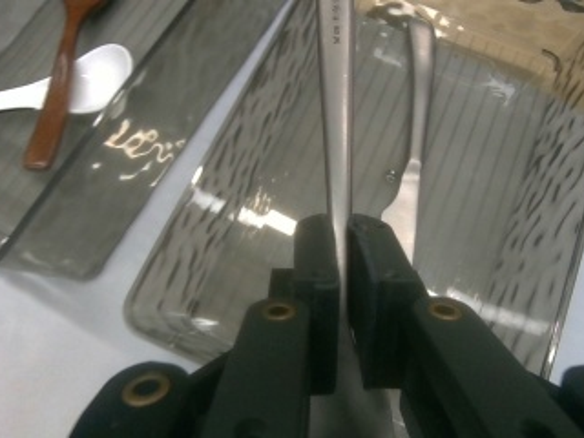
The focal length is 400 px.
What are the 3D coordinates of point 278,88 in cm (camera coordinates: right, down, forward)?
(-0.7, -7.0, 21.3)

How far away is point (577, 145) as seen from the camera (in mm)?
186

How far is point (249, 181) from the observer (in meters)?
0.231

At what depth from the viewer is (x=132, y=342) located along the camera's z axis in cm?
22.5

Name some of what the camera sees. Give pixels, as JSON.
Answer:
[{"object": "thin metal utensil", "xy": [336, 110]}]

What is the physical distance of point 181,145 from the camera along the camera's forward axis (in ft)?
0.805

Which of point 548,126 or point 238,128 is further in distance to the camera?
point 548,126

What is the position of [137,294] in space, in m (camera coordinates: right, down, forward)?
(-0.059, 0.029, 0.155)

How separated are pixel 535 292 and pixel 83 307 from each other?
0.236 metres

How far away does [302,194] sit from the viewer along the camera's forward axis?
241 mm

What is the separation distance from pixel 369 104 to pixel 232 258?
0.130 metres

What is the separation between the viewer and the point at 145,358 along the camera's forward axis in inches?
8.76

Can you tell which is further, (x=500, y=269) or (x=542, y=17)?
(x=542, y=17)

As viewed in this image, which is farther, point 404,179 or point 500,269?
point 404,179

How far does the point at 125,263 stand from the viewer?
236 millimetres

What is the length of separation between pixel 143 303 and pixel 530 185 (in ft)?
0.697

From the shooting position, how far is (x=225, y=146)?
17.9 cm

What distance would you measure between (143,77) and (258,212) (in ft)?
0.311
